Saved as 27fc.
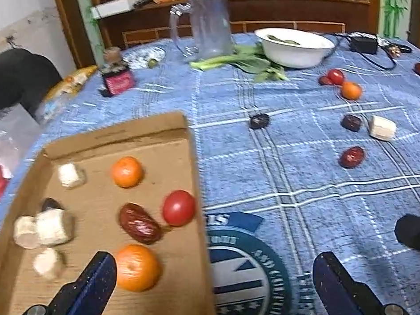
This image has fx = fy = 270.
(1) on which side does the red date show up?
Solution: left
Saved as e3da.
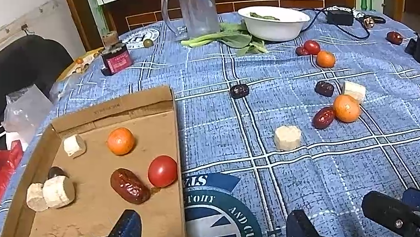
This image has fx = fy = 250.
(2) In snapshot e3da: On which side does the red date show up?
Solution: left
